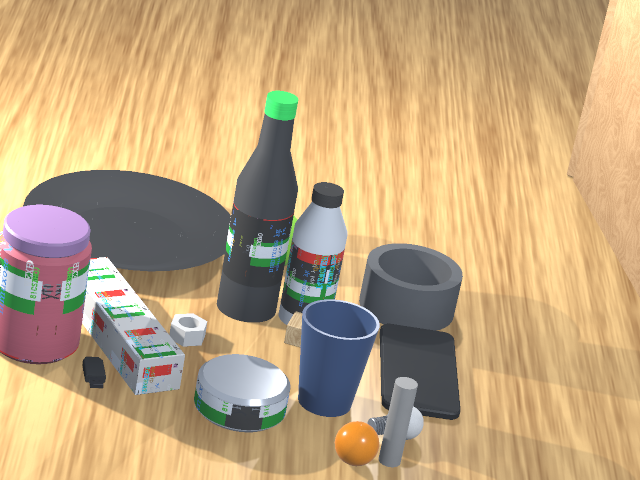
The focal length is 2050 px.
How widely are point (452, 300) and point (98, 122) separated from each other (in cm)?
53.4

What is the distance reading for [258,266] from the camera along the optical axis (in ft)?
6.53

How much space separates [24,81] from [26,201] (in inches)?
14.15

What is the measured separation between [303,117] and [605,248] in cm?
41.7

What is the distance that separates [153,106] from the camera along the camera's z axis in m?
2.44

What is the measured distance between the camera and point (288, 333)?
1.99 m

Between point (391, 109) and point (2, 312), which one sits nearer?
point (2, 312)

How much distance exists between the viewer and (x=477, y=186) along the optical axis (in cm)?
239.0

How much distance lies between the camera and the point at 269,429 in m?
1.85

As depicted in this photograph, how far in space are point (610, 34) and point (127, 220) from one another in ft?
2.01

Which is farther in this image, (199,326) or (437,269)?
(437,269)

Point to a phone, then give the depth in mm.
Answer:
(422, 365), 1986 mm

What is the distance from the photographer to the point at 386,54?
106.64 inches

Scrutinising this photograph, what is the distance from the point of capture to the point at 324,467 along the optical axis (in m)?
1.81

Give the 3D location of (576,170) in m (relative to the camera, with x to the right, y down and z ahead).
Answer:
(0.306, -0.083, 2.441)

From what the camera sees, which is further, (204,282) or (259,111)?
(259,111)

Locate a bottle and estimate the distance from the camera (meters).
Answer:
[261, 219], 1.967 meters

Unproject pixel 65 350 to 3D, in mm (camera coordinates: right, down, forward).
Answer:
(-235, 102, 1888)

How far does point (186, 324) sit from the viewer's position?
6.493 feet
